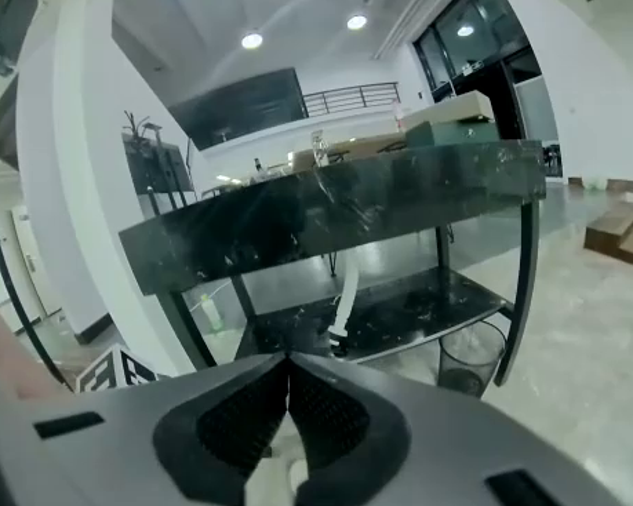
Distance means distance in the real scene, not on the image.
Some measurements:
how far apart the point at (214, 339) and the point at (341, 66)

The distance is about 726.5 centimetres.

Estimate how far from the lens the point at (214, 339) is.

The depth is 92.9 centimetres.

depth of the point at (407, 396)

The point at (407, 396) sits about 5.8 centimetres away.

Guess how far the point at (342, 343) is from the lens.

Estimated at 61.8 centimetres.

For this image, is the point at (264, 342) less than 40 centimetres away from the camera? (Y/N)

N

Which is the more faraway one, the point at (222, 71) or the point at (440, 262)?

The point at (222, 71) lies farther out.

